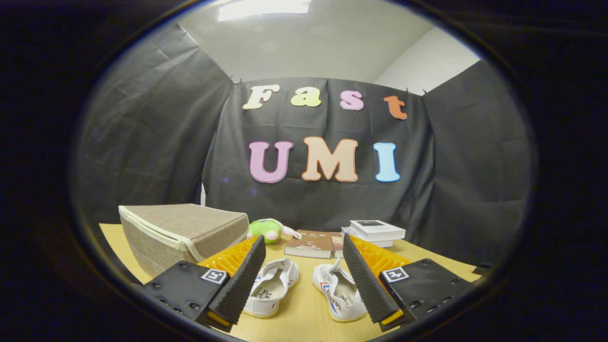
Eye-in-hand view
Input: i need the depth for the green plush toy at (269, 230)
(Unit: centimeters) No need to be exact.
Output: Around 53cm.
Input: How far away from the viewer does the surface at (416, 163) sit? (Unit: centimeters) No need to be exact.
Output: Around 89cm.
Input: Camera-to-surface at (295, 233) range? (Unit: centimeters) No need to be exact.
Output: Around 60cm.
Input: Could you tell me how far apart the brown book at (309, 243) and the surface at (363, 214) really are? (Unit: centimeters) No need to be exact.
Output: Around 52cm.
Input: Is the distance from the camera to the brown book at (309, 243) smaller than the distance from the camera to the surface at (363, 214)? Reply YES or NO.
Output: YES.
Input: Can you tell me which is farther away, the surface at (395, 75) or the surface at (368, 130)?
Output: The surface at (395, 75).
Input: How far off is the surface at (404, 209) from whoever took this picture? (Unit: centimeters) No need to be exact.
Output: Around 88cm.
